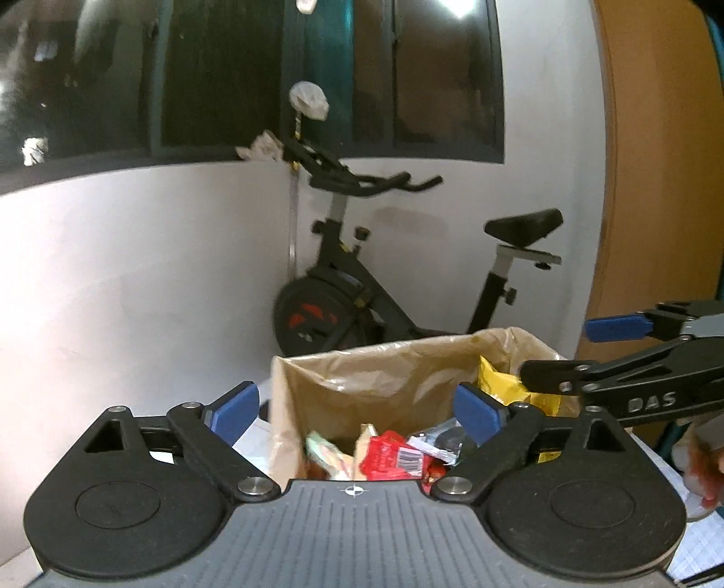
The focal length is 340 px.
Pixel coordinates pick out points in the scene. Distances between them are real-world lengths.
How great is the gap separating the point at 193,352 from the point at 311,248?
2.351 feet

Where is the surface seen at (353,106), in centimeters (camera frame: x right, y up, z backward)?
(-2.8, 98.6, -143.8)

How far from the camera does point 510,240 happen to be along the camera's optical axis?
88.6 cm

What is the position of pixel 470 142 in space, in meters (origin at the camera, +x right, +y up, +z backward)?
(0.438, 0.656, -1.170)

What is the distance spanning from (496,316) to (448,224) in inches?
15.90

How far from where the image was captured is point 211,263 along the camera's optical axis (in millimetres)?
1166

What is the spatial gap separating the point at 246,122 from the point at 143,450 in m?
1.59

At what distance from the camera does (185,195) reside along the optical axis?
1007mm

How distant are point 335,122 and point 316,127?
0.320 feet

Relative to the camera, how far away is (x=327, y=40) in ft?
4.60

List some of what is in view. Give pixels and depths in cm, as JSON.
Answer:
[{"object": "exercise bike", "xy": [380, 303], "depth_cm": 117.3}, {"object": "lined box", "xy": [362, 376], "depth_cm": 34.2}]

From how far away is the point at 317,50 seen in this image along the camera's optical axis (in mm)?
1433

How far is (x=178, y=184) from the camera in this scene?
3.181 feet

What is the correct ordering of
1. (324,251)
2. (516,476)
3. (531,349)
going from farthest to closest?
(324,251), (531,349), (516,476)

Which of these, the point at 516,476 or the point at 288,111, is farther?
the point at 288,111

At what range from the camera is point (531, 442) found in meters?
0.07

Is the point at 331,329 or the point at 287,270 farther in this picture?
the point at 287,270

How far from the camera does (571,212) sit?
995mm
